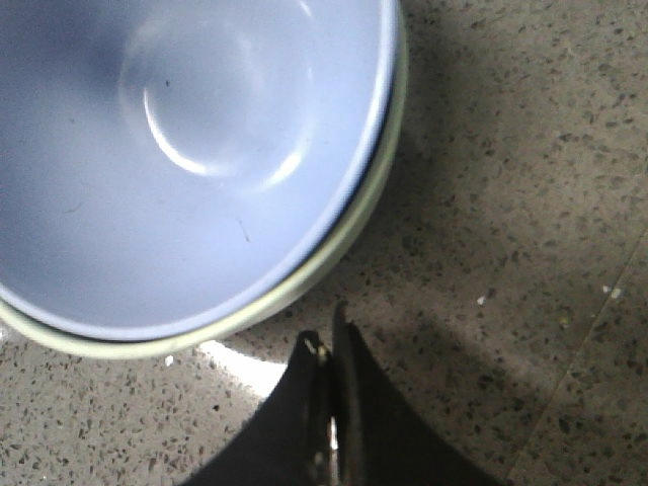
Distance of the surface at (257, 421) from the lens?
About 3.0 inches.
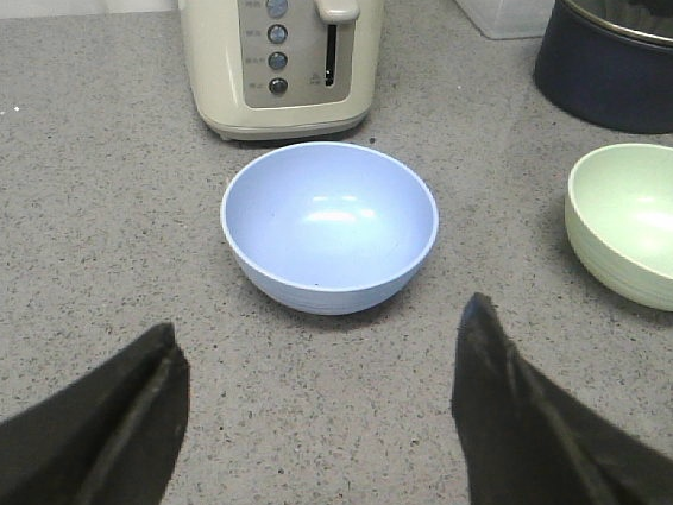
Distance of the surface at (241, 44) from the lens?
About 16.1 inches.
